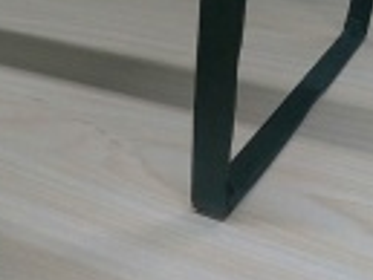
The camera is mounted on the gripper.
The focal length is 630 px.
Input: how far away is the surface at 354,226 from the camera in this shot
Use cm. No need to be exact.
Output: 14 cm.
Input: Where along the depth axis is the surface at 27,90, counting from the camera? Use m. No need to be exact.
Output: 0.19 m.
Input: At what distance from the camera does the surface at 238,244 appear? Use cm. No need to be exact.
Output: 13 cm.
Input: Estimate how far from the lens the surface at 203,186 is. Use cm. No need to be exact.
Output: 13 cm.
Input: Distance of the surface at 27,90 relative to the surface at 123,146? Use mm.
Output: 46 mm.
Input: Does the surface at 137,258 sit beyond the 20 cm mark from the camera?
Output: No.
